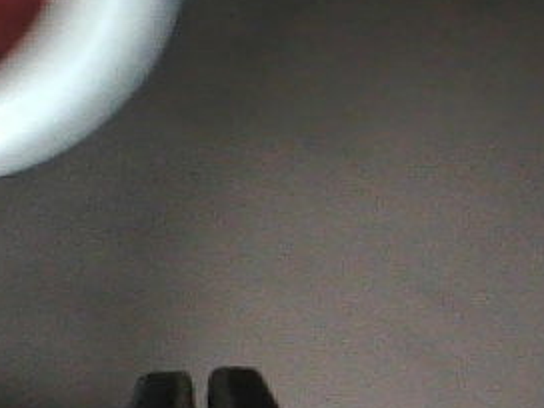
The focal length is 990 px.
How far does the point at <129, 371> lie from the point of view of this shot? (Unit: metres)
0.359 m
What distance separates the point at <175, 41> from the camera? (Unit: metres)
0.369 m
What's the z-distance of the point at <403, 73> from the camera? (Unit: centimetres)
37.5 cm
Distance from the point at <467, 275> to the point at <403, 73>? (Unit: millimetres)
79 mm
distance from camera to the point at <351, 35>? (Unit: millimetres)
375 mm
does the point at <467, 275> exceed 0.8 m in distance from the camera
no
